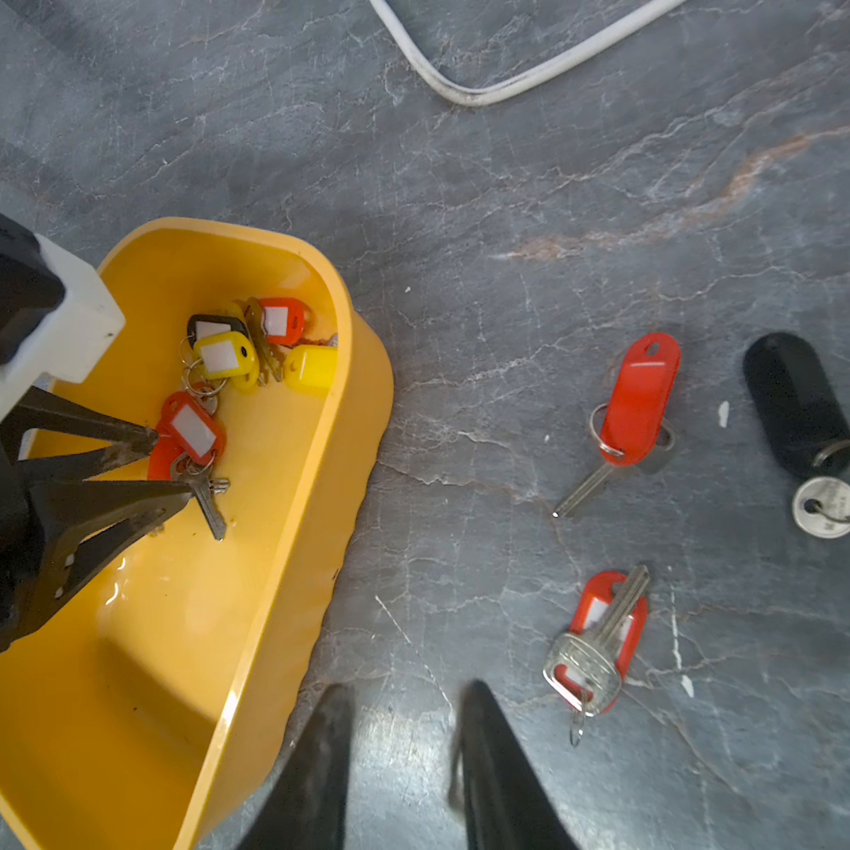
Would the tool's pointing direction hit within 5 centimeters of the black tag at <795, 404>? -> no
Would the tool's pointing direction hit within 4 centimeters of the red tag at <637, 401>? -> no
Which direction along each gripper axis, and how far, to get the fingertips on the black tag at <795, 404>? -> 13.0 centimeters to the right, 2.1 centimeters up and 8.4 centimeters forward
